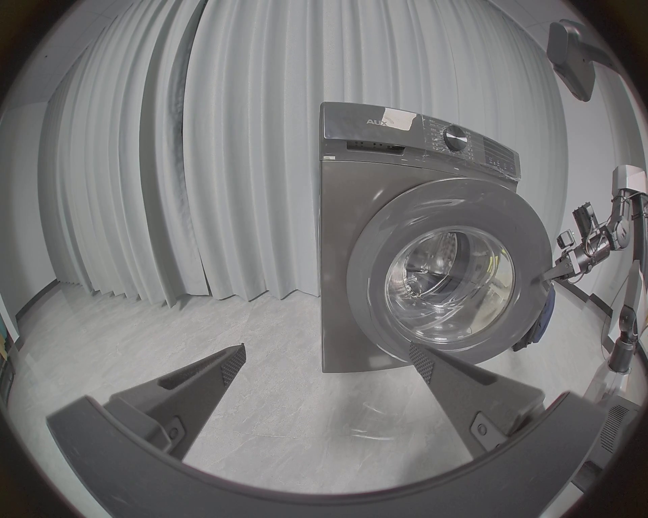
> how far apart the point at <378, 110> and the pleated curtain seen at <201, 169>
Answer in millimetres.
It's about 848 mm.
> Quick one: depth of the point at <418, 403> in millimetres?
Approximately 469 mm.
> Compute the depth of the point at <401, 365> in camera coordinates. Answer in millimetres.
That's 599 mm.
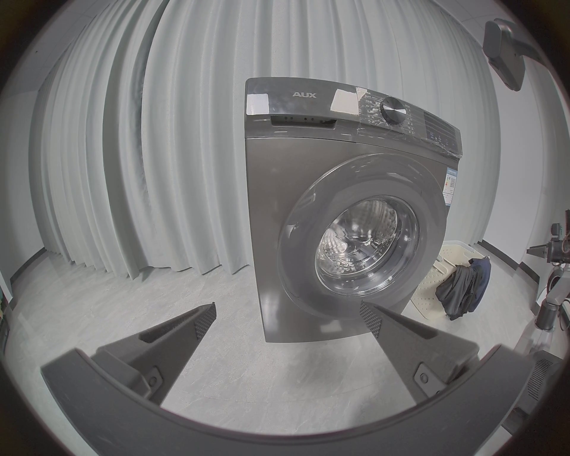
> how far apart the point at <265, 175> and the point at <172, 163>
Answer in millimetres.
It's about 711 mm.
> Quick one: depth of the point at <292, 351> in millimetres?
Approximately 518 mm.
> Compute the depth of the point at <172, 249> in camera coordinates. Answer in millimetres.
That's 849 mm.
